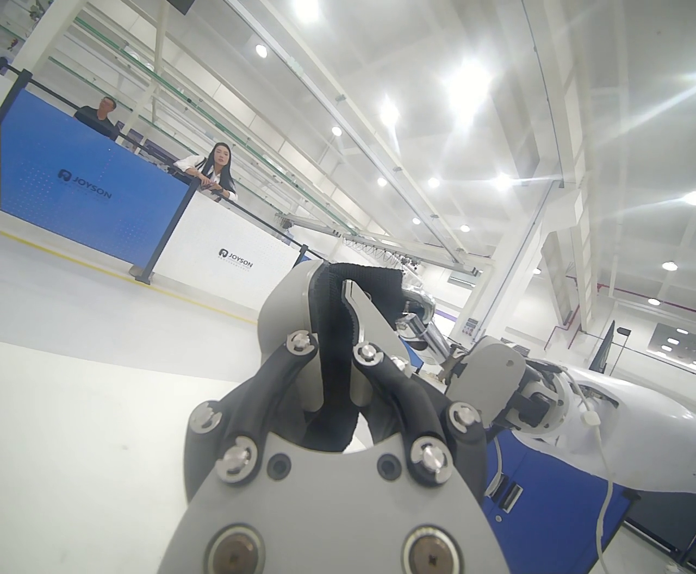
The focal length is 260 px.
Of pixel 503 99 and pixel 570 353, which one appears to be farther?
pixel 570 353

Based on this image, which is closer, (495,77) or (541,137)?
(495,77)

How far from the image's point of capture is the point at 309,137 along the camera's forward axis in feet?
21.192

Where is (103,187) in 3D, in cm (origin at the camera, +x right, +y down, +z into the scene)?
(-207.1, -88.1, 217.2)

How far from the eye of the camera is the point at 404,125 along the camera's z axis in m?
4.752

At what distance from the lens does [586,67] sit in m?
2.860

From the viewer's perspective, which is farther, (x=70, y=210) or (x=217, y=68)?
(x=217, y=68)

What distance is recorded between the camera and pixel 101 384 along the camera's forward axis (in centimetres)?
36.4

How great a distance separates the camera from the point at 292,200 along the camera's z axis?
27.400 ft

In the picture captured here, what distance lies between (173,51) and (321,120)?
371.5 cm

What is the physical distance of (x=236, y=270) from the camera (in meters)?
3.065

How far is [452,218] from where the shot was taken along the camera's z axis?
650.0cm

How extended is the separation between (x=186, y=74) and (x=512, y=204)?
26.228ft

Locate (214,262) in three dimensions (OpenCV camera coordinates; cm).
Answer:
(-138.7, -27.3, 289.8)

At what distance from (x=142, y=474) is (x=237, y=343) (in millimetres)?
2408

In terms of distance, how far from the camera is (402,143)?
5139 millimetres

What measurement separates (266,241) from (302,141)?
186.10 inches

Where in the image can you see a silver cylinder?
(422, 330)
